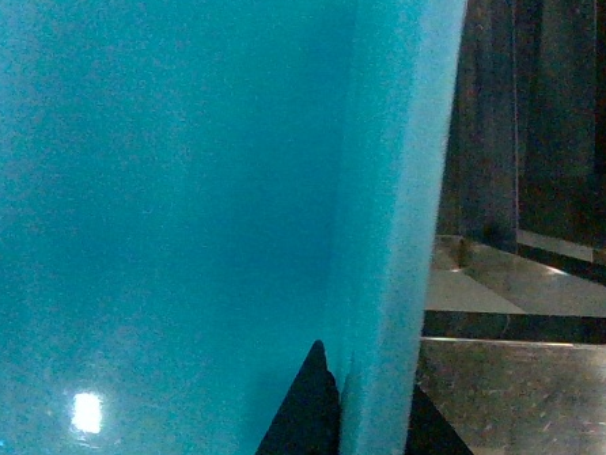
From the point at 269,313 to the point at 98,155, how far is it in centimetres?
6.3

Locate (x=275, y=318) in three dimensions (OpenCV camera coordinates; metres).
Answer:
(-0.007, 0.024, 0.145)

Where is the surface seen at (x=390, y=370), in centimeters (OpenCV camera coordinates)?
(1.1, 1.7, 6.5)

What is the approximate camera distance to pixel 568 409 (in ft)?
0.526

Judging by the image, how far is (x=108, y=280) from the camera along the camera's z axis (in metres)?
0.149

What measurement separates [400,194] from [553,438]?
0.435 ft

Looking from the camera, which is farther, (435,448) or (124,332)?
(124,332)

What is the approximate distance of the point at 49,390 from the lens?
14.8 cm

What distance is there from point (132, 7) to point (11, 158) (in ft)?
0.174

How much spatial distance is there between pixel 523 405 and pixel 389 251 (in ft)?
0.396

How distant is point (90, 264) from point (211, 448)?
0.195ft

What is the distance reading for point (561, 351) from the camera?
16.2 cm

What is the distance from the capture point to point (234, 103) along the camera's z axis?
0.147 m

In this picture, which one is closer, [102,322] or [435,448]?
[435,448]

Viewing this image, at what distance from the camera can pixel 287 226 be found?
14.7cm

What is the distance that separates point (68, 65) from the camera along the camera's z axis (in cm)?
15.1

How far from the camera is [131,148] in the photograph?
149mm

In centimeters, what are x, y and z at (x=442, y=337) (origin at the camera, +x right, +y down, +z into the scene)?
(4.1, 3.3, 16.1)

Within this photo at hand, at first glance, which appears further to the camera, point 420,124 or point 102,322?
point 102,322

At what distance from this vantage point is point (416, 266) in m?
0.063

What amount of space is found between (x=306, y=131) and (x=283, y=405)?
0.084 metres
